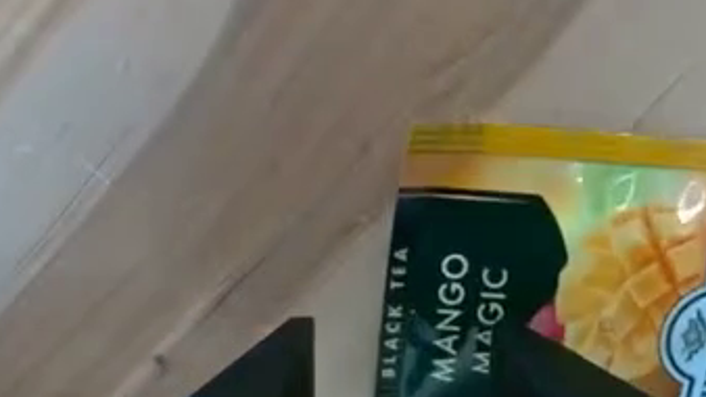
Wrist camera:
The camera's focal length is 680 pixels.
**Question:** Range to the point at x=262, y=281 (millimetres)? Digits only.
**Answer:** 112

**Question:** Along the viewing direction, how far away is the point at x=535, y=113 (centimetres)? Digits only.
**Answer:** 10.7

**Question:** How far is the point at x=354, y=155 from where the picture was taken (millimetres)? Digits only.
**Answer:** 108

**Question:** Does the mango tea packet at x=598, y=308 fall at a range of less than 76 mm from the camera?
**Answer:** no

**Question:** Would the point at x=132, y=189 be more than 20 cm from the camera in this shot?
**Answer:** no

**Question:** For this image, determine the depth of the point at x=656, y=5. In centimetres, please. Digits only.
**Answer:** 10.4

